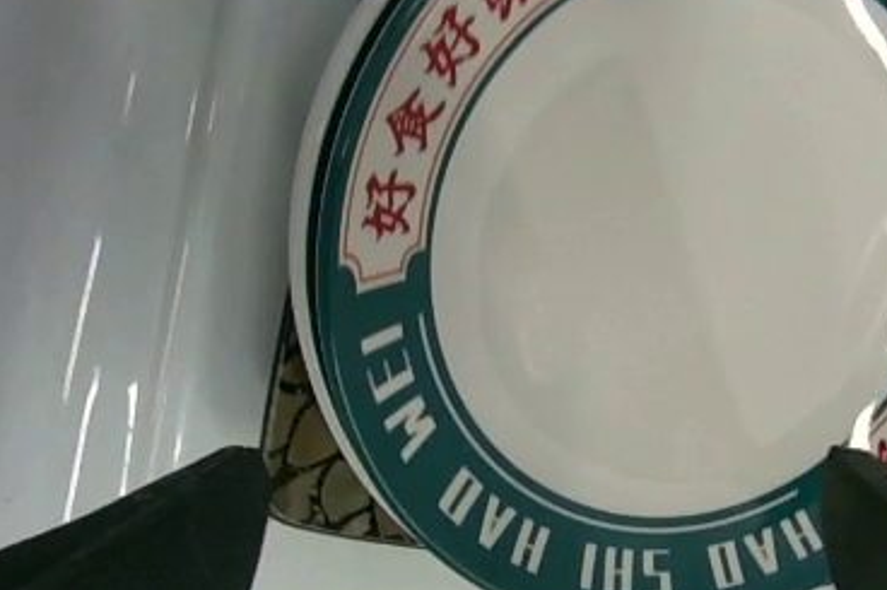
### To bring the square black plate at (319, 468) to the round teal-rimmed plate at (692, 234), should the robot move it toward the left or the right side of the image?
Right.

### Would the gripper's fingertips pass the round teal-rimmed plate at (692, 234) on a forward move of 3 cm? Yes or no?
No.

### Down or up in the picture: which way must the round teal-rimmed plate at (692, 234) go to end up at the square black plate at (319, 468)?
Down.

